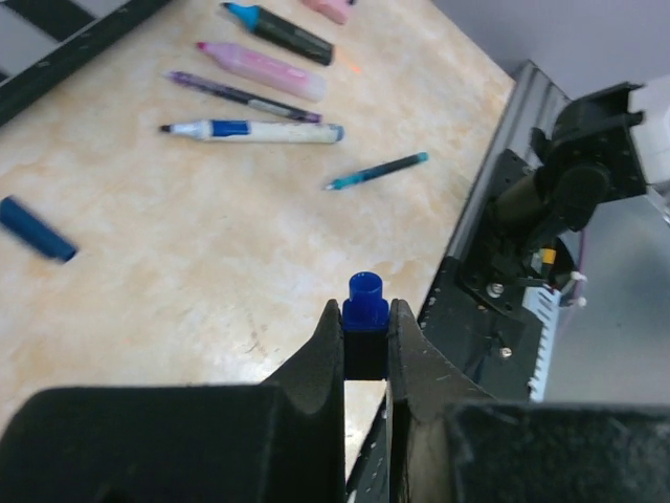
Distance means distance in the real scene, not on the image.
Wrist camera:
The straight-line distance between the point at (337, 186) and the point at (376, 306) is 0.24 metres.
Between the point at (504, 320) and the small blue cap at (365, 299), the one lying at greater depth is the point at (504, 320).
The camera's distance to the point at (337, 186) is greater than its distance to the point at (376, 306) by 0.23 metres.
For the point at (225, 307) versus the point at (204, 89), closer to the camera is the point at (225, 307).
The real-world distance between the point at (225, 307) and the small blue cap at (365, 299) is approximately 0.18 metres.
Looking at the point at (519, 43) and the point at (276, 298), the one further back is the point at (519, 43).
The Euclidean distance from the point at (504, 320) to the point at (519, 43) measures 0.43 metres.
